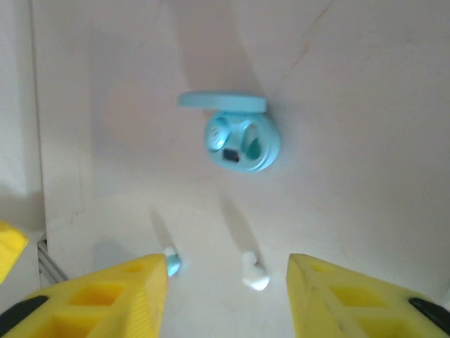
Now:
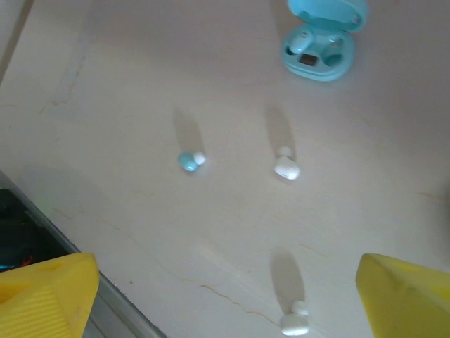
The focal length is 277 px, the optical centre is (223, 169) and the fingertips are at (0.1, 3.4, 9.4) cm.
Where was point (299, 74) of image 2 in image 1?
[230, 169]
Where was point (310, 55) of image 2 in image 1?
[231, 149]
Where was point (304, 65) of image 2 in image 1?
[230, 162]
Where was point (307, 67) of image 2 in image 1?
[234, 164]
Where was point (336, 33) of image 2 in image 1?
[247, 118]
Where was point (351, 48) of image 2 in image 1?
[268, 131]
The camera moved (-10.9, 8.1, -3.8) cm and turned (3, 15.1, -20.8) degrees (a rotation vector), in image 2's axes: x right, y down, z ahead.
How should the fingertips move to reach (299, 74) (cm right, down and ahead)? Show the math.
Match in image 1: (230, 169)
Lens distortion: small
With the camera's turn undone = (230, 169) rotated by (-3, -15.1, 20.8) degrees = (154, 173)
Parallax in x = 154 - 299 = -145 px
Pixels from centre = 154 - 223 = -69 px
Depth = (focal length · move right - pixels from centre · move ahead) / parallax = (277 · (-10.9) - (-69) · (-3.8)) / (-145) = (-3019.3 - 262.2) / (-145) = -3281.5 / (-145) = 22.6 cm
Right of the camera = (x - centre x) · depth / focal length = (299 - 223) · 22.6 / 277 = 6.2 cm
Down from the camera = (y - centre y) · depth / focal length = (74 - 169) · 22.6 / 277 = -7.8 cm
From the fingertips = (right, down, depth) - fingertips = (6.2, -7.8, 22.6) - (0.1, 3.4, 9.4) = (6.1, -11.2, 13.2) cm
Is that point where the fingertips would close? no
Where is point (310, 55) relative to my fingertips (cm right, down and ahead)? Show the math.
Match in image 1: (231, 149)
Lens distortion: small
With the camera's turn undone = (231, 149) rotated by (-3, -15.1, 20.8) degrees = (163, 154)
Parallax in x = 163 - 310 = -147 px
Pixels from centre = 163 - 223 = -60 px
Depth = (focal length · move right - pixels from centre · move ahead) / parallax = (277 · (-10.9) - (-60) · (-3.8)) / (-147) = (-3019.3 - 228) / (-147) = -3247.3 / (-147) = 22.1 cm
Right of the camera = (x - centre x) · depth / focal length = (310 - 223) · 22.1 / 277 = 6.9 cm
Down from the camera = (y - centre y) · depth / focal length = (55 - 169) · 22.1 / 277 = -9.1 cm
From the fingertips = (right, down, depth) - fingertips = (6.9, -9.1, 22.1) - (0.1, 3.4, 9.4) = (6.8, -12.5, 12.7) cm
Is that point where the fingertips would close? no
